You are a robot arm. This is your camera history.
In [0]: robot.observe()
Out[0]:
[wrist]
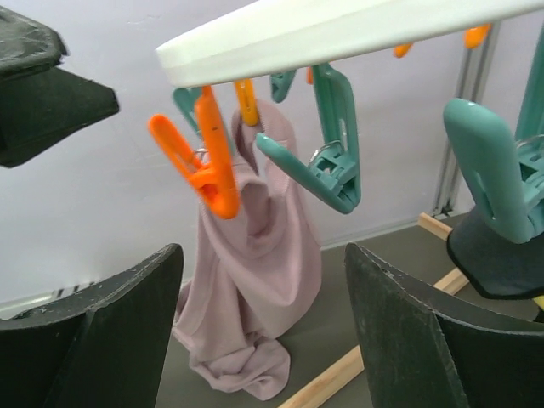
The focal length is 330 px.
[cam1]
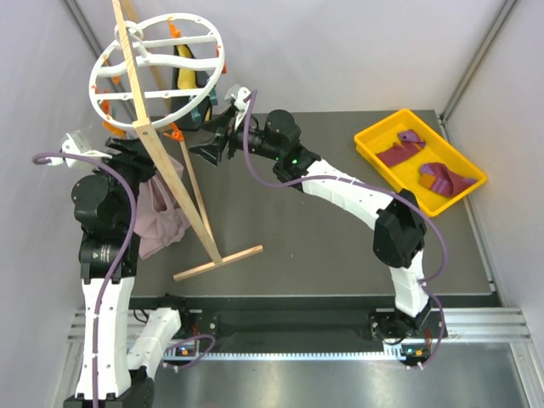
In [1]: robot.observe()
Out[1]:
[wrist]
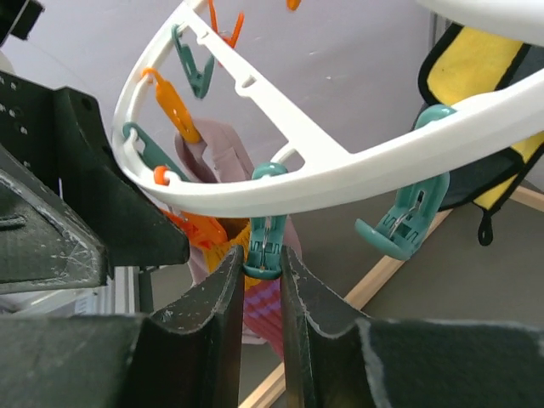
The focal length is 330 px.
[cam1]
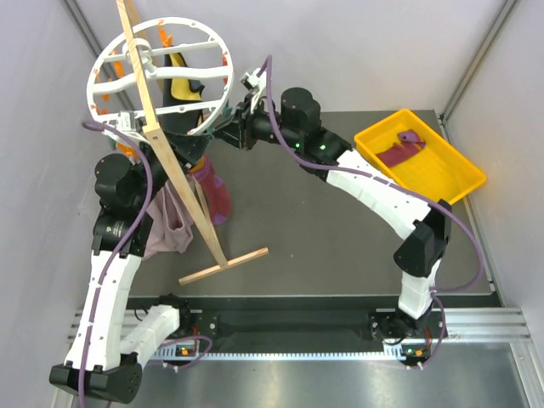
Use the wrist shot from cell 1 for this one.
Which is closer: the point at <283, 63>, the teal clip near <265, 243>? The teal clip near <265, 243> is closer to the camera.
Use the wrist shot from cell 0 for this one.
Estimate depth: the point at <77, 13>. It's 0.401 m away.
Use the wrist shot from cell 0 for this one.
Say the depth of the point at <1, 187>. Approximately 0.501 m.
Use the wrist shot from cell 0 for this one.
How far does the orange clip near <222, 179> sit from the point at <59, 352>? Straight line: 0.099 m.
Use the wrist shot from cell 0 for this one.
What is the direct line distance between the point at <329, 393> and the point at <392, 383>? Roughly 0.381 m in a straight line.
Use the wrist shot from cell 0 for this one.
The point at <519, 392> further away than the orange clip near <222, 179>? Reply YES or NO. NO
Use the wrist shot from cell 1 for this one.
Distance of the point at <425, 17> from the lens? Its depth is about 0.580 m.
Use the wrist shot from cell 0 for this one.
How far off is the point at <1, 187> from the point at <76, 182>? Just about 0.105 m.
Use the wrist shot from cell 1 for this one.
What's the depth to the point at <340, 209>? I'd estimate 0.638 m.
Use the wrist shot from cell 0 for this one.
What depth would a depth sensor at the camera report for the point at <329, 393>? Its depth is about 0.422 m.
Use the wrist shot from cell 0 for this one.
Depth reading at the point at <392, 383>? I'd say 0.094 m.
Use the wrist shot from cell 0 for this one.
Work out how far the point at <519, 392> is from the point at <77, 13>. Best guess: 0.518 m.
